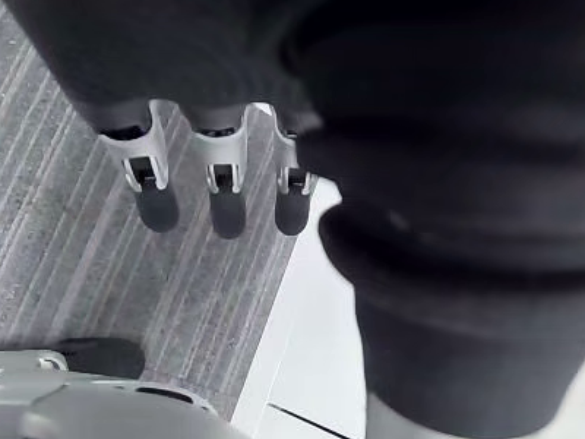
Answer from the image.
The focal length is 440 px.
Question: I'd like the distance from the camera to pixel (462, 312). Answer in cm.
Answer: Its depth is about 5.9 cm.

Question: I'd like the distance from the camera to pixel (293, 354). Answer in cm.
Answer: Its depth is about 56.9 cm.

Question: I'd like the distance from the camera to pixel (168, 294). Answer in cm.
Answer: Its depth is about 56.6 cm.

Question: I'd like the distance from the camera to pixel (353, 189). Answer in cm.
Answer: Its depth is about 6.3 cm.

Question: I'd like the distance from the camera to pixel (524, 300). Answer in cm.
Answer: Its depth is about 5.6 cm.

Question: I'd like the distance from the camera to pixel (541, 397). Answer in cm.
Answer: Its depth is about 6.4 cm.

